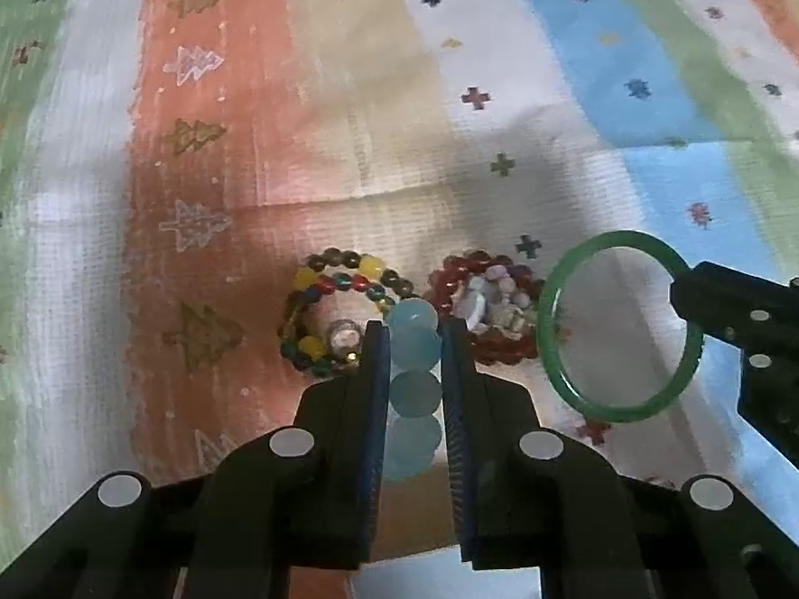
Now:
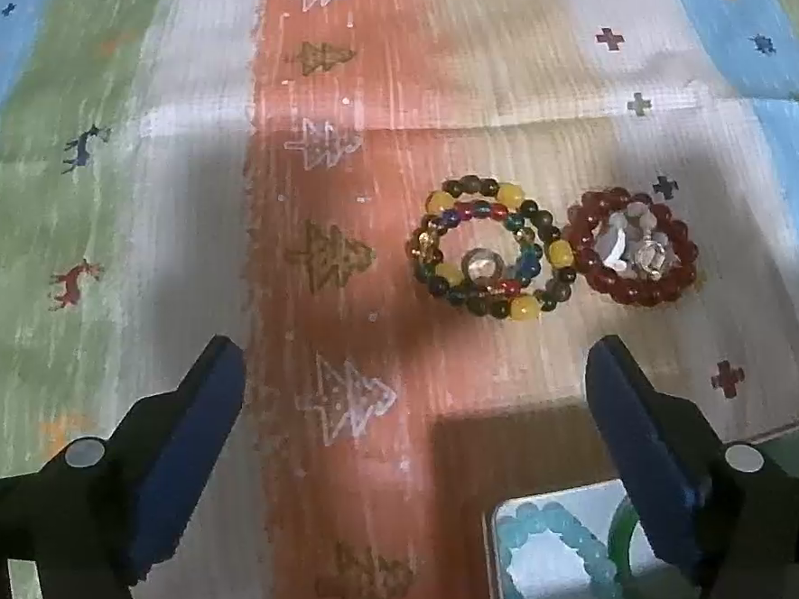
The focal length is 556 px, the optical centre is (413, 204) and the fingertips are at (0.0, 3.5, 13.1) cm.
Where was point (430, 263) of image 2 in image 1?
[294, 339]
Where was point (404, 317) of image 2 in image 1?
[273, 392]
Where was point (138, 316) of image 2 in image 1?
[39, 397]
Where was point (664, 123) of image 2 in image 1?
[528, 182]
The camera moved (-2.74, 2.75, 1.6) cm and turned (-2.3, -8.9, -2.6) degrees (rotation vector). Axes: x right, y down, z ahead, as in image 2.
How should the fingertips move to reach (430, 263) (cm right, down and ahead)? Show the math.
Same point in image 1: (294, 339)
Lens distortion: too large to triangulate
Depth by eye ≈ 26.6 cm
Right of the camera = (x - centre x) × depth / focal length = (430 - 413) × 26.6 / 556 = 0.8 cm
Down from the camera = (y - centre y) × depth / focal length = (263 - 204) × 26.6 / 556 = 2.8 cm
Offset = (right, down, depth) - fingertips = (0.8, 2.8, 26.6) - (0.0, 3.5, 13.1) = (0.8, -0.7, 13.5) cm
Is that point where the fingertips would close? no
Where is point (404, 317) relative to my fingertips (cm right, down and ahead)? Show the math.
Same point in image 1: (273, 392)
Lens distortion: too large to triangulate
Depth by eye ≈ 25.1 cm
Right of the camera = (x - centre x) × depth / focal length = (404 - 413) × 25.1 / 556 = -0.4 cm
Down from the camera = (y - centre y) × depth / focal length = (317 - 204) × 25.1 / 556 = 5.1 cm
Offset = (right, down, depth) - fingertips = (-0.4, 5.1, 25.1) - (0.0, 3.5, 13.1) = (-0.4, 1.6, 12.0) cm
Is that point where the fingertips would close? no
